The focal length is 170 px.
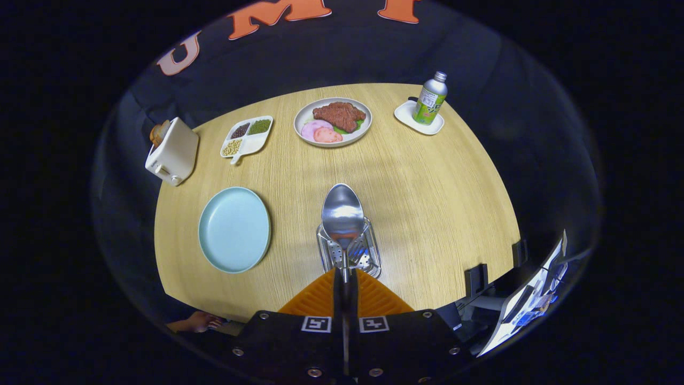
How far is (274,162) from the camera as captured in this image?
38.5 centimetres

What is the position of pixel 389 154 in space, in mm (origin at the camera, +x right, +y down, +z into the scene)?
(96, -115, 370)

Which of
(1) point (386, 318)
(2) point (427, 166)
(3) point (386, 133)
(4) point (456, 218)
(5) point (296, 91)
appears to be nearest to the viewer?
(1) point (386, 318)

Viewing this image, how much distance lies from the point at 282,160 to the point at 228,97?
521 mm

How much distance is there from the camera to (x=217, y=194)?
32.0cm

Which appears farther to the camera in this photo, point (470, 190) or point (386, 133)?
point (386, 133)

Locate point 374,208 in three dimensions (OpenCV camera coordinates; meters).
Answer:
(0.053, 0.019, 0.324)

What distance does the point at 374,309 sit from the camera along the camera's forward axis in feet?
0.259

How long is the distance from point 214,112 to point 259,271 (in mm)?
790

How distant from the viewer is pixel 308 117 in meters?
0.427

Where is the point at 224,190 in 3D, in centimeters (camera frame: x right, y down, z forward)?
(-27.0, -2.3, 32.2)

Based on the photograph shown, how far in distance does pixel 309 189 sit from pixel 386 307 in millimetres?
302

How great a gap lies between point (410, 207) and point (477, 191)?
0.605 ft

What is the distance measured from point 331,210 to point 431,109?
382 millimetres

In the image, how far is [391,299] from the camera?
8.8cm

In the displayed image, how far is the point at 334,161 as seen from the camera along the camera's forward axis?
372 millimetres

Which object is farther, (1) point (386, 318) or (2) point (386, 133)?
(2) point (386, 133)

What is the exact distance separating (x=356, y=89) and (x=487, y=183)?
53.2 centimetres

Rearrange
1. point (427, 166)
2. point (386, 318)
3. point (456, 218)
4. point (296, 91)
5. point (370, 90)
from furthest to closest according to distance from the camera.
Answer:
1. point (296, 91)
2. point (370, 90)
3. point (427, 166)
4. point (456, 218)
5. point (386, 318)

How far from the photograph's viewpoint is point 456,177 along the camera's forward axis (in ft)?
1.108

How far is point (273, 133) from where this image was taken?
42.9 cm

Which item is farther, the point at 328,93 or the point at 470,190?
the point at 328,93

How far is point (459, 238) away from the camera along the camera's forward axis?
0.945ft
